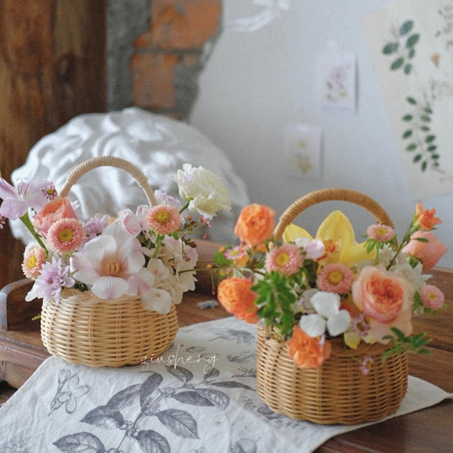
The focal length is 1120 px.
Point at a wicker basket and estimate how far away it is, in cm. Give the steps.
Position in the image: (340, 368)
Edges: (325, 190), (333, 422)
Size in the image = √((333 - 325)² + (422 - 190)²) = 232 px
Real size ≈ 21.4 cm
Distance from the camera = focal length · real size / size in the image = 1120 · 21.4 / 232 = 103.3 cm
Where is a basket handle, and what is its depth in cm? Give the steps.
Position in the image: (330, 197)
Edges: (280, 216), (377, 202)
Size in the image = √((377 - 280)² + (216 - 202)²) = 98 px
Real size ≈ 9.3 cm
Distance from the camera = focal length · real size / size in the image = 1120 · 9.3 / 98 = 106.3 cm
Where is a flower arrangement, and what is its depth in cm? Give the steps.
Position in the image: (330, 283)
Edges: (222, 276), (441, 292)
Size in the image = √((441 - 222)² + (292 - 276)²) = 220 px
Real size ≈ 19.5 cm
Distance from the camera = focal length · real size / size in the image = 1120 · 19.5 / 220 = 99.3 cm
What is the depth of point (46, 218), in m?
1.131
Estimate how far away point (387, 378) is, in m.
1.035
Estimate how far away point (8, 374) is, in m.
1.245
